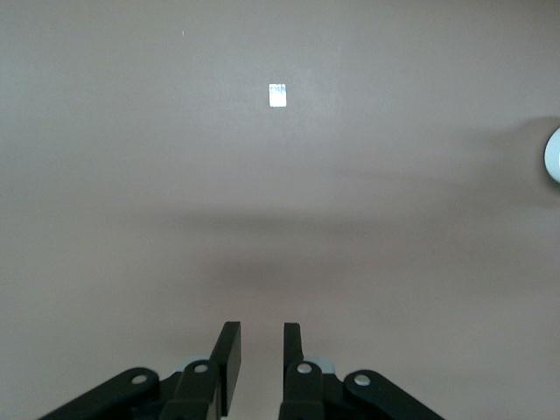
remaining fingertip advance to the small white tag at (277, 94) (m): 0.354
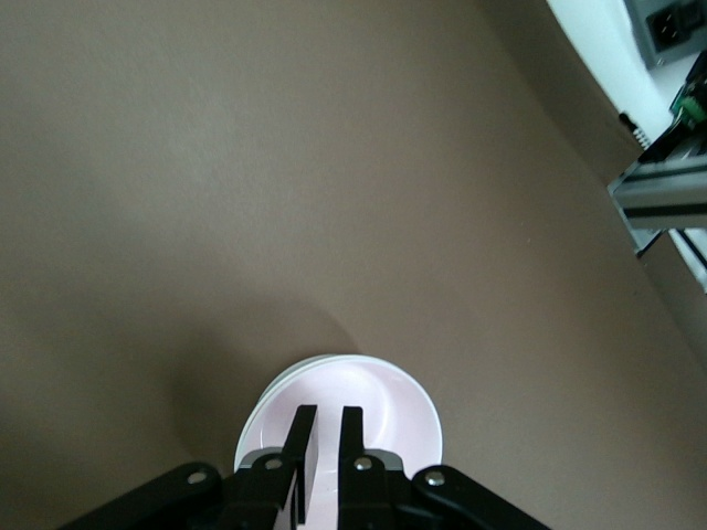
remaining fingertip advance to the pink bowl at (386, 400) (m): 0.103
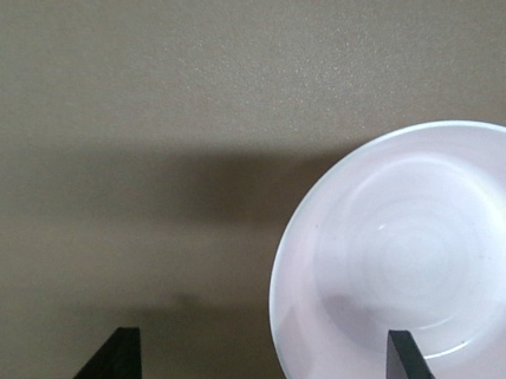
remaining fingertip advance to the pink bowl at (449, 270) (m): 0.032
